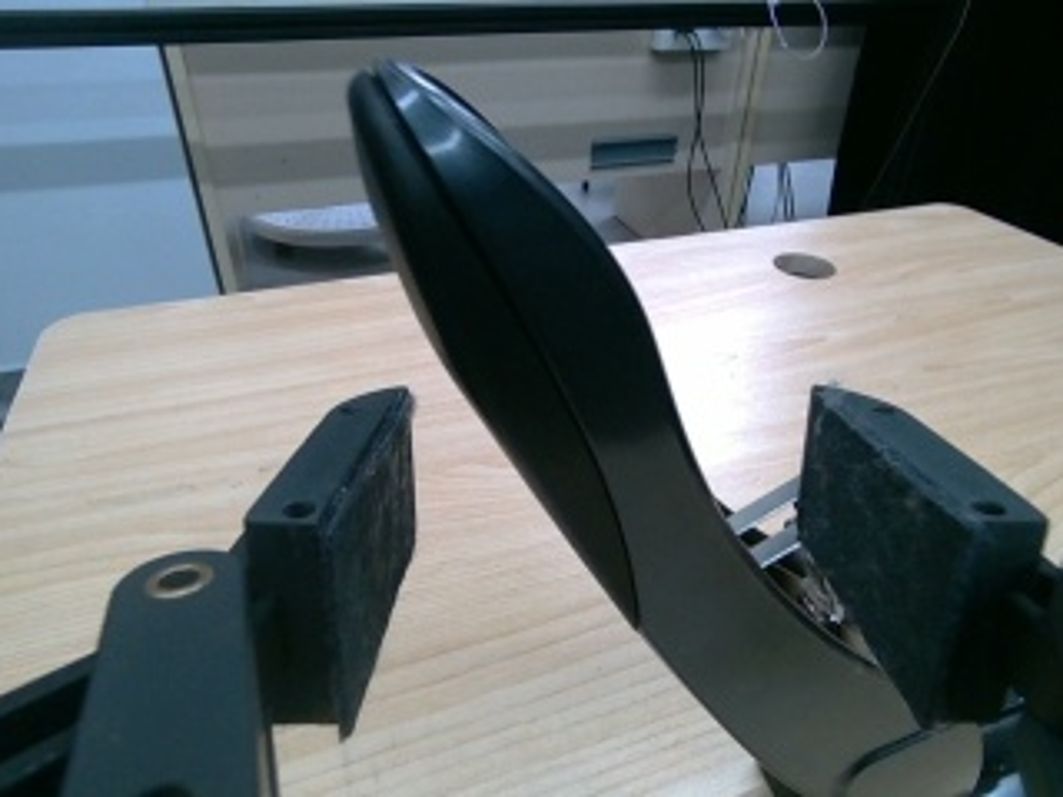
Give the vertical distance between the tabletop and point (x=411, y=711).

0.000 m

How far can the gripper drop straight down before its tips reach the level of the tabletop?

0.167 m

